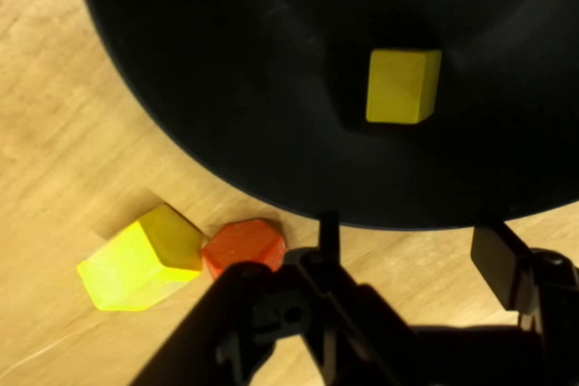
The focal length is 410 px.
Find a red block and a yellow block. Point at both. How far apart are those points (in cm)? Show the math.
Red block: at (244, 247), depth ≈ 19.8 cm
Yellow block: at (141, 261), depth ≈ 18.0 cm
Gap in the image plane ≈ 4.2 cm
Depth gap = 19.8 − 18.0 = 1.8 cm
Total distance = √(gap in the image plane² + depth gap²) = √(4.2² + 1.8²) = 4.6 cm
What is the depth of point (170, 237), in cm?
19.3
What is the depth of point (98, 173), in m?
0.190
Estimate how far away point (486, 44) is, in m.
0.159
